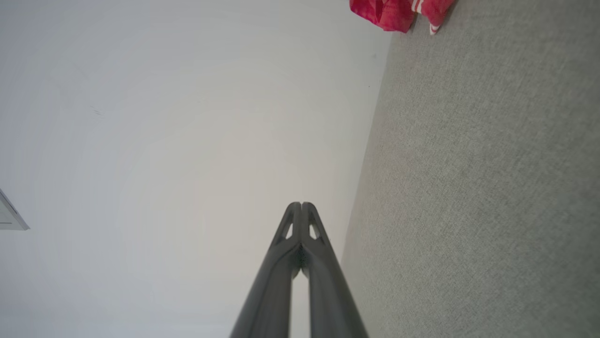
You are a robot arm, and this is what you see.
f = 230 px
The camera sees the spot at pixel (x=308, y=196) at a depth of six hundred seventy-eight millimetres.
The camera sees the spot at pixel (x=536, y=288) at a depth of one hundred thirteen millimetres.
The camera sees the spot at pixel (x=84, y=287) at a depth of seven hundred forty-two millimetres.
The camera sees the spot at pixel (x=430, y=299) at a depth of one hundred ninety-eight millimetres.
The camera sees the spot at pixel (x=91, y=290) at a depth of seven hundred fifty-one millimetres.
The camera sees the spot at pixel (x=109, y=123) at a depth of five hundred eighteen millimetres.
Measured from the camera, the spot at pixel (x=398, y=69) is two hundred seventy-five millimetres away.
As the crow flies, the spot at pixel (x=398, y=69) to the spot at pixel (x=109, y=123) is six hundred three millimetres.
